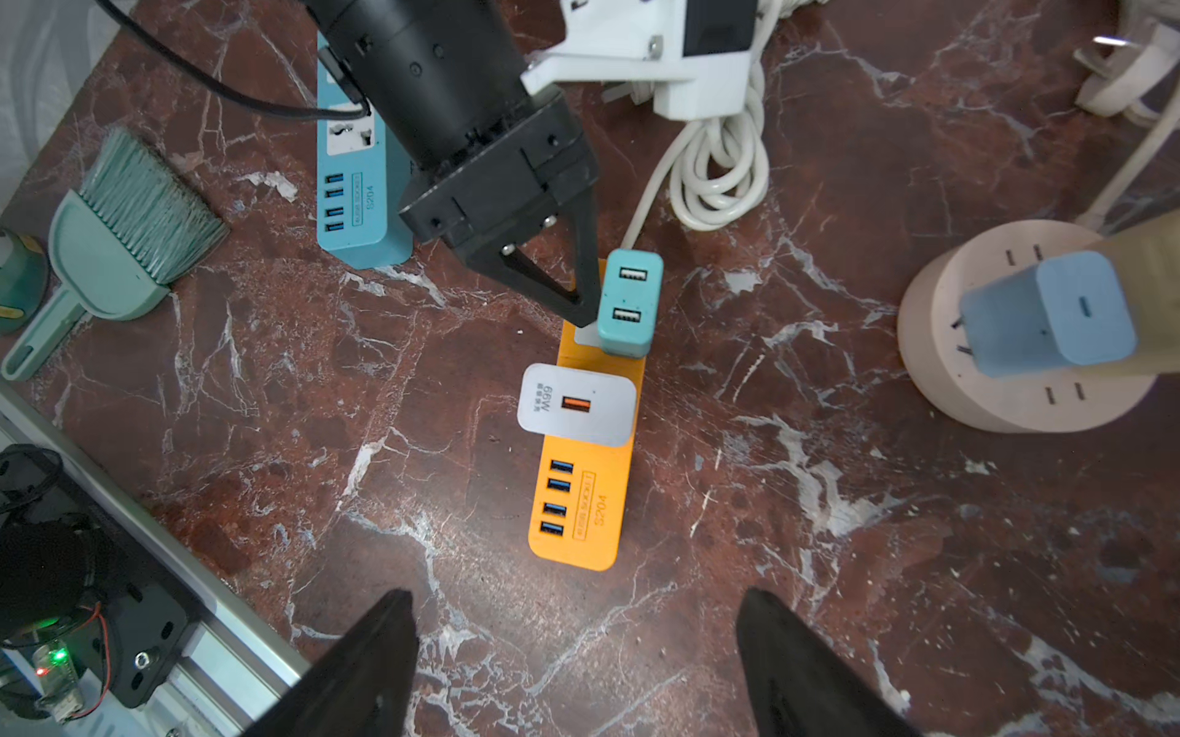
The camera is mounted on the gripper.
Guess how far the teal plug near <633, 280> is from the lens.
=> ~18.8 cm
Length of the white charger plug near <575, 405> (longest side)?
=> ~5.1 cm
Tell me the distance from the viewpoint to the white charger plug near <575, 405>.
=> ~18.3 cm
